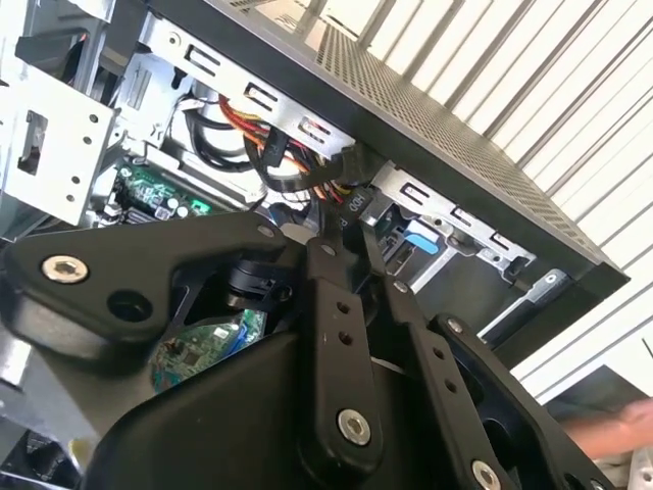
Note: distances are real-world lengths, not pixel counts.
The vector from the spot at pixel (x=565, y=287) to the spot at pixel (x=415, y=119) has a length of 10.2 cm.
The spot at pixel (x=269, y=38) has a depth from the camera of 12.9 cm.
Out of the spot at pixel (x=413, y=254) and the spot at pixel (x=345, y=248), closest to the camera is the spot at pixel (x=345, y=248).
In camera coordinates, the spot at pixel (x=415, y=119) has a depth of 16.8 cm.
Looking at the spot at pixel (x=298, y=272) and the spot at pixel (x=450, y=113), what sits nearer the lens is the spot at pixel (x=298, y=272).
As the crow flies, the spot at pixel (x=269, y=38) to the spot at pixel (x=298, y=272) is 7.6 cm.
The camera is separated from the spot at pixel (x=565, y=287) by 18.2 cm.
